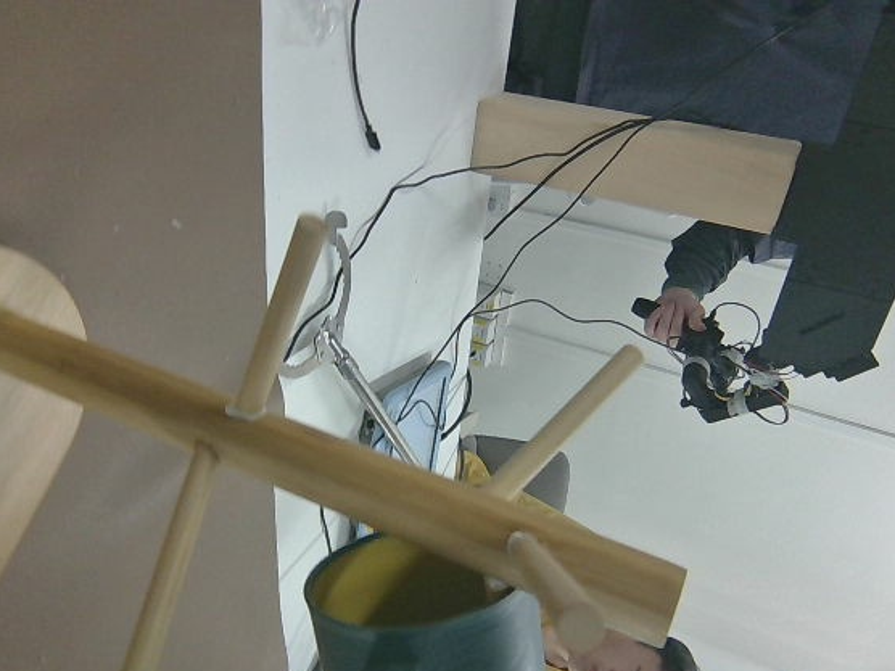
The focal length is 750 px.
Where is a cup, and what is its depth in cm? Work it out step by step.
Pixel: (432, 660)
Edge pixels: (322, 665), (541, 646)
Size in the image = √((541 - 322)² + (665 - 646)²) = 220 px
Actual size ≈ 7.0 cm
Distance = focal length · actual size / size in the image = 750 · 7.0 / 220 = 23.9 cm
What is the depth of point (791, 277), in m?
0.913
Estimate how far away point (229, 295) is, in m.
0.456
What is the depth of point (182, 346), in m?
0.432
